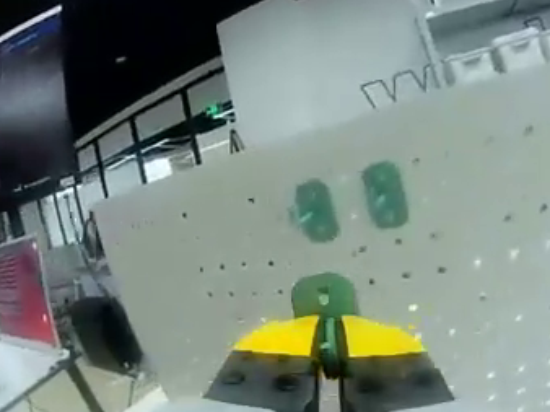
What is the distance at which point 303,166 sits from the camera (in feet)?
0.799

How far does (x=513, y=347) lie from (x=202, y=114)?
4.083m

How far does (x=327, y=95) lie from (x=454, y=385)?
268.3cm

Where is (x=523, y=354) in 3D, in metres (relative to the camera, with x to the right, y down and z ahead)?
(0.179, 0.122, 0.193)

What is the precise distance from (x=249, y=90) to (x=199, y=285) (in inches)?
108.65

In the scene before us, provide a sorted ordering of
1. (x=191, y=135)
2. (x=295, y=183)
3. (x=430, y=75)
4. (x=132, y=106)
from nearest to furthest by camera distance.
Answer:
(x=295, y=183) → (x=430, y=75) → (x=191, y=135) → (x=132, y=106)

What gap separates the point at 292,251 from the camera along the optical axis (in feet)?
0.862

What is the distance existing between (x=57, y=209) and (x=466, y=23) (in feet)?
19.329

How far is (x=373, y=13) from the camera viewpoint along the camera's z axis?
7.830 ft

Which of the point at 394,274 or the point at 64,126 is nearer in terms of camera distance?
the point at 394,274

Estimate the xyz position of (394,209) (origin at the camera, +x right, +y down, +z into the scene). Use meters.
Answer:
(0.079, 0.003, 0.219)

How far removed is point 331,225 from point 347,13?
2801 mm

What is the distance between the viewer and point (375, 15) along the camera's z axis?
2381 mm

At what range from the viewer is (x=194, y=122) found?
13.284ft

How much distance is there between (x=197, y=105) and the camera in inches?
156.49

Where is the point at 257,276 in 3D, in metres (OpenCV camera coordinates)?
(-0.015, 0.058, 0.284)

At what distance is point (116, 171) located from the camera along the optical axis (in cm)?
495.6

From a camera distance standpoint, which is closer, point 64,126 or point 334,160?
point 334,160

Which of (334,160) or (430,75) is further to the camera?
(430,75)

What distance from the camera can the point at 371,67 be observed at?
247.8 cm

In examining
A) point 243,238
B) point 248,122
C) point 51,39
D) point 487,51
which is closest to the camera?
point 243,238

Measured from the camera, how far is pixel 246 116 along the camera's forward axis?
9.537ft

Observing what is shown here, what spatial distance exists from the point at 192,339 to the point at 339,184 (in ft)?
0.782
